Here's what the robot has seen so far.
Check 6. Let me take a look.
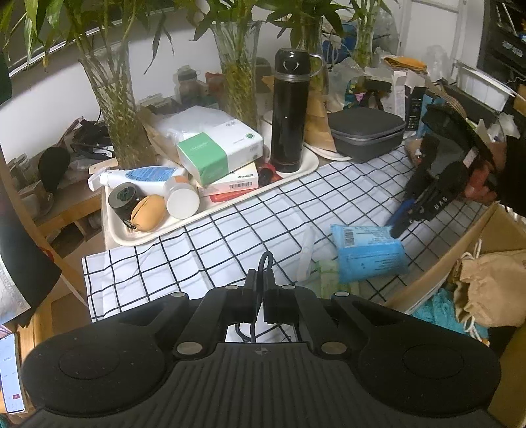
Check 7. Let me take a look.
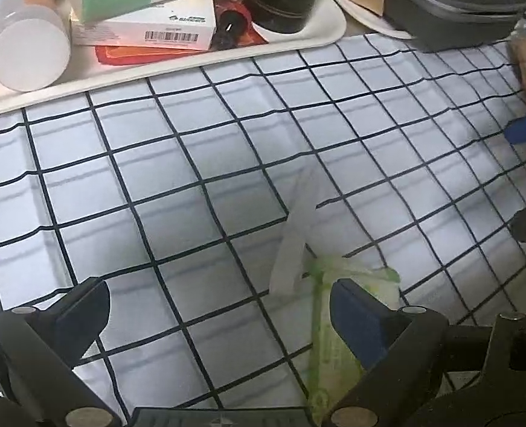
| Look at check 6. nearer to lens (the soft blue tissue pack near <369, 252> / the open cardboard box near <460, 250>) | the open cardboard box |
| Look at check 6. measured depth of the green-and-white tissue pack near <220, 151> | 38.8cm |
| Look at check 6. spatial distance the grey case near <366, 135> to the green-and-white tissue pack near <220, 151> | 29.9cm |
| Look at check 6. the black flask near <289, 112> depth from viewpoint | 40.0cm |
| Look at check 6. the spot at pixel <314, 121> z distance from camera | 48.2cm |
